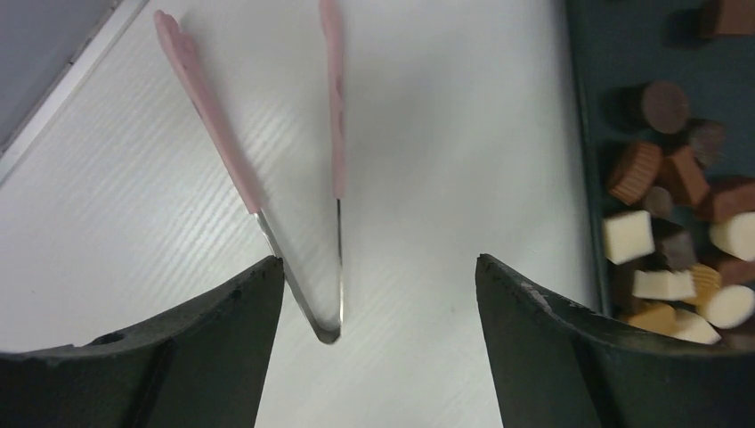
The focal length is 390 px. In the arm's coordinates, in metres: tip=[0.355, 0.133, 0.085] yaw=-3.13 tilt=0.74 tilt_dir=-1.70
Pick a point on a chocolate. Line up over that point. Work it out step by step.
Chocolate: at (636, 171)
Spot straight below the gripper: (362, 228)
Gap right in the image ≈ 0.151 m
Gap up in the image ≈ 0.032 m
Image right, in the arm's axes = (cos(yaw), sin(yaw)) = (cos(-3.13), sin(-3.13)) = (-1.000, -0.012)
Image up, in the arm's axes = (-sin(yaw), cos(yaw)) = (0.012, -1.000)
Move = gap right × image right + gap up × image up = 0.151 × (-1.000, -0.012) + 0.032 × (0.012, -1.000) = (-0.151, -0.034) m
Goal = tip + move = (0.355, 0.133) + (-0.151, -0.034) = (0.204, 0.099) m
Distance to move = √((-0.151)² + (-0.034)²) = 0.155 m
Lined up already (within 0.02 m)? 0.155 ≥ 0.02, so no
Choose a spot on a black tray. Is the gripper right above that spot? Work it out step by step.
Black tray: at (637, 45)
Spot straight below the gripper: (362, 228)
Gap right in the image ≈ 0.162 m
Gap up in the image ≈ 0.105 m
Image right, in the arm's axes = (cos(yaw), sin(yaw)) = (cos(-3.13), sin(-3.13)) = (-1.000, -0.012)
Image up, in the arm's axes = (-sin(yaw), cos(yaw)) = (0.012, -1.000)
Move = gap right × image right + gap up × image up = 0.162 × (-1.000, -0.012) + 0.105 × (0.012, -1.000) = (-0.161, -0.107) m
Goal = tip + move = (0.355, 0.133) + (-0.161, -0.107) = (0.194, 0.026) m
Distance to move = √((-0.161)² + (-0.107)²) = 0.193 m
Lined up (within 0.02 m)? 0.193 ≥ 0.02, so no
